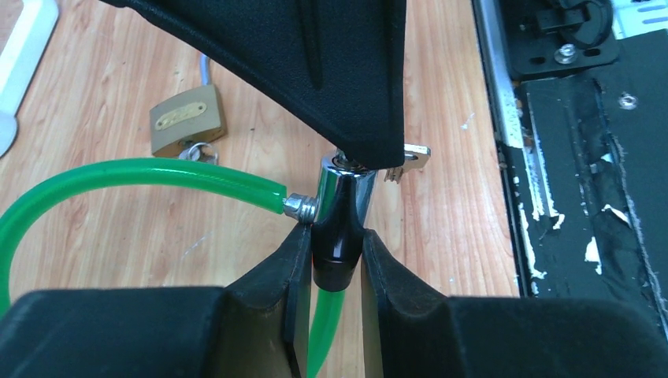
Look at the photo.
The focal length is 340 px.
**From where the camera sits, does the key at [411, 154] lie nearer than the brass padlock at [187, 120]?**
Yes.

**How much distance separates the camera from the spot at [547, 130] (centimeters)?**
About 23.6cm.

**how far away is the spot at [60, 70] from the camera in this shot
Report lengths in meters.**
About 0.378m.

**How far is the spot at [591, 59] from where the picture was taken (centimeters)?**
About 23.6cm.

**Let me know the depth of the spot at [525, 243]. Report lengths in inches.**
About 8.5in.

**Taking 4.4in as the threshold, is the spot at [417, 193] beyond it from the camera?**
Yes.

